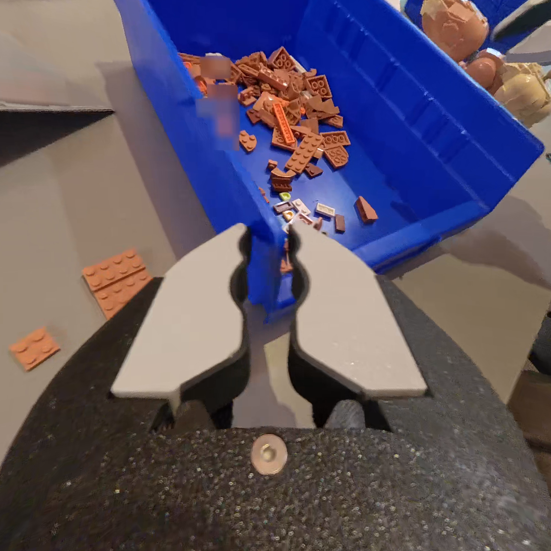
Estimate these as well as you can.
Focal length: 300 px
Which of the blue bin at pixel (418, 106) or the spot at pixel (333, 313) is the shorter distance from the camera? The spot at pixel (333, 313).
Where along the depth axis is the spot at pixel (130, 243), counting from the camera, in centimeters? 20.1 centimeters.
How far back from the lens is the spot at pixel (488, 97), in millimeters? 208 millimeters.
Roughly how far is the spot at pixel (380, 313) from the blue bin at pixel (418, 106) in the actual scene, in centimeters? 24.4 centimeters.
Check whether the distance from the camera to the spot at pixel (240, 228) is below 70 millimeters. No.
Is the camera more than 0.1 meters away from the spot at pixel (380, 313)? No.
